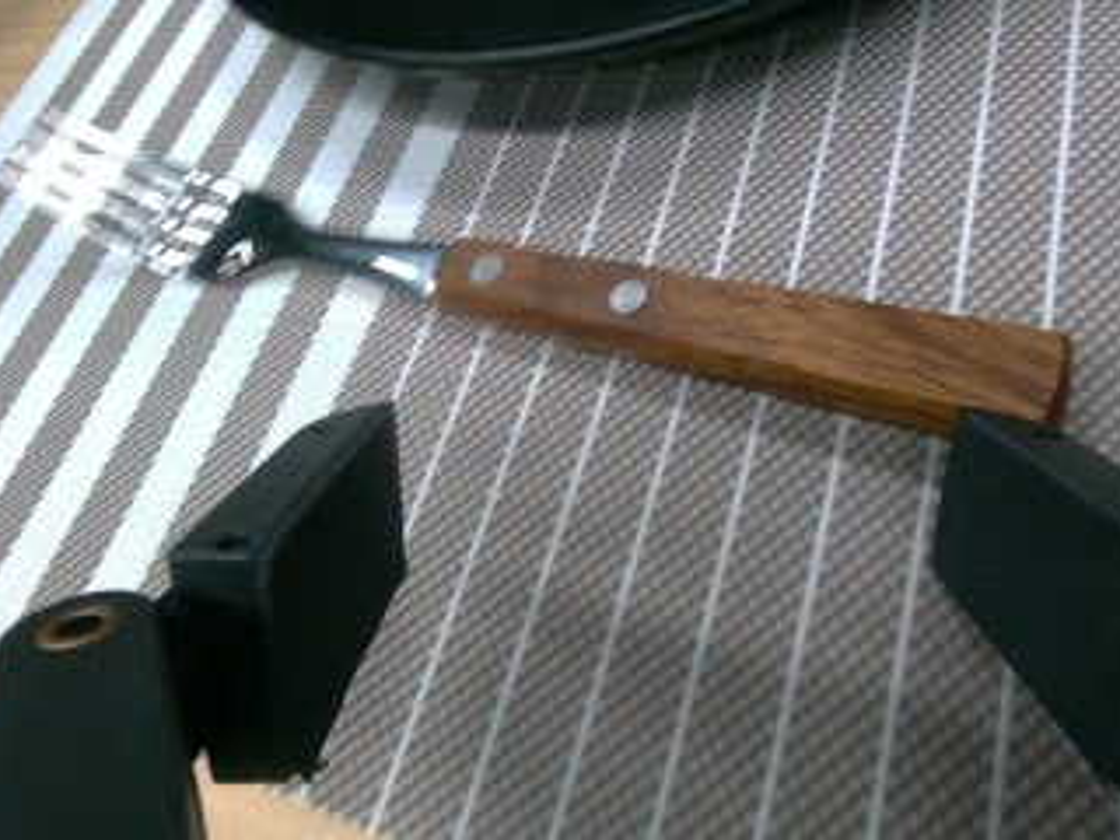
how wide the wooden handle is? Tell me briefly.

I'd estimate 1.5cm.

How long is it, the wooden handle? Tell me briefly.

around 9.5cm

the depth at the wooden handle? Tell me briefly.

Maybe 10.4cm.

